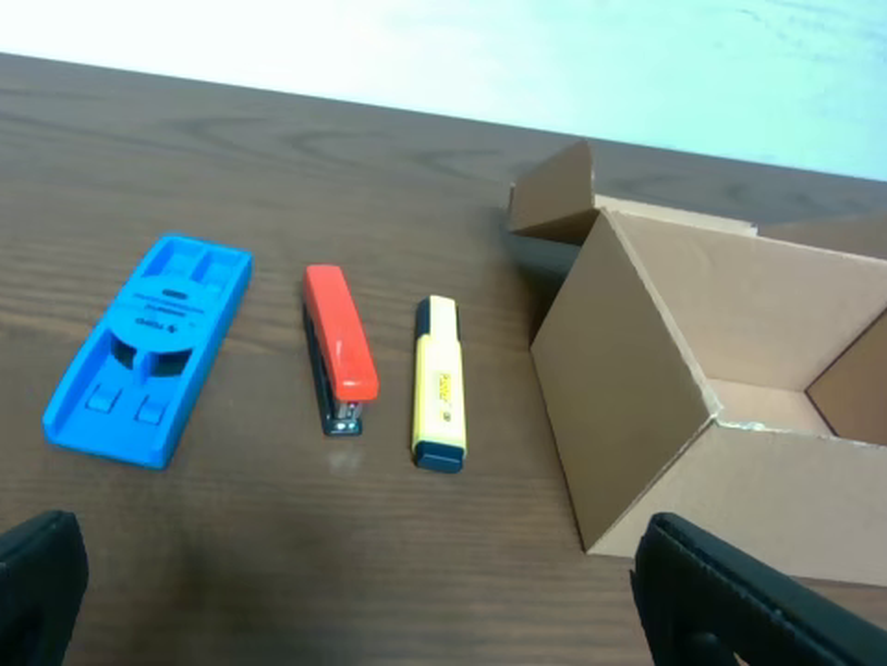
With a tolerance of 4 centimetres, is the gripper pointed at the yellow highlighter located at (x=438, y=407)?
No.

What distance lies between the box located at (x=740, y=359) and the tips of the gripper?
34.2 centimetres.

Estimate the distance from the fingertips to the blue magnetic whiteboard duster located at (x=126, y=391).
20.6 centimetres.

Tell me how much farther the gripper must advance to line up with the yellow highlighter located at (x=438, y=407).
18.0 centimetres.

